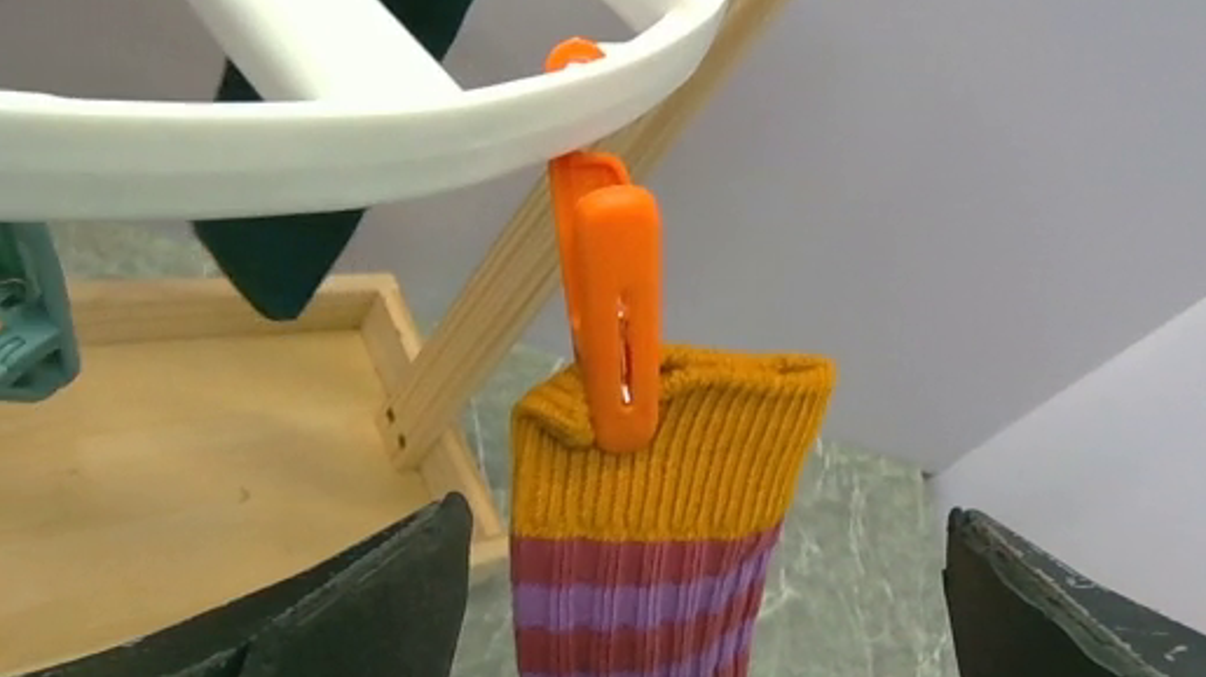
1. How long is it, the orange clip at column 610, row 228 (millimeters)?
54
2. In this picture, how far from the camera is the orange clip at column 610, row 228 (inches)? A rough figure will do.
6
